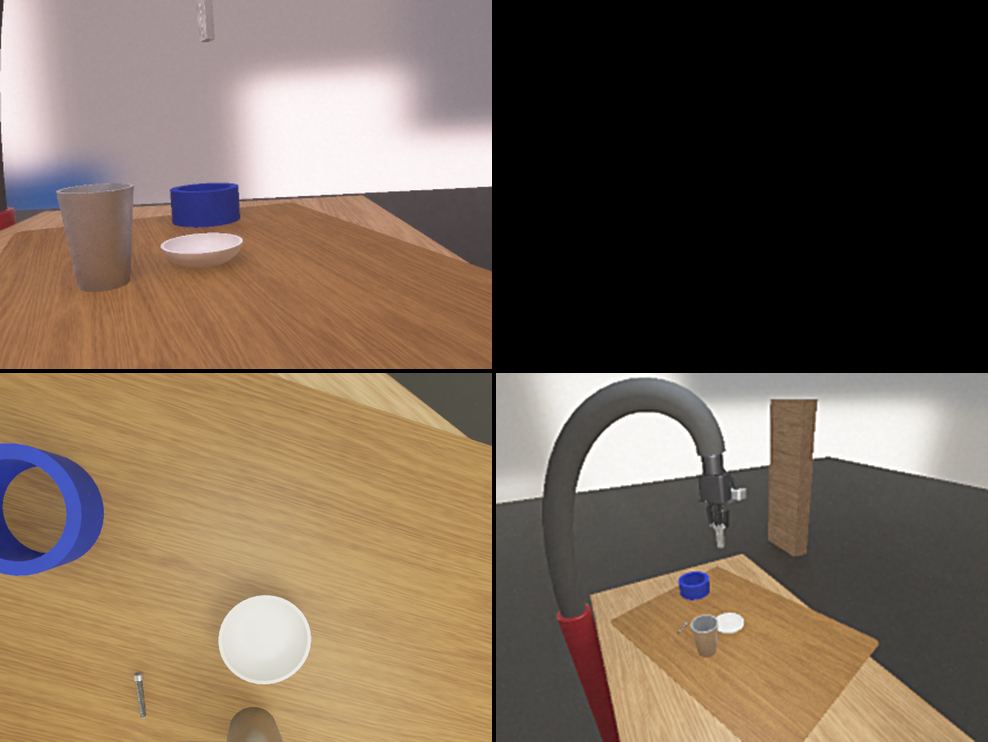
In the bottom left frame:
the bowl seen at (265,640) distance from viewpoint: 13.3 inches
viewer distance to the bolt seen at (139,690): 13.3 inches
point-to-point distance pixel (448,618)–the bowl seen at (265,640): 6.9 inches
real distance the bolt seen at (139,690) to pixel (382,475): 11.6 inches
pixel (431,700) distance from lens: 14.0 inches
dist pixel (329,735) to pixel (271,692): 2.9 inches
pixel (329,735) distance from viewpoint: 14.1 inches
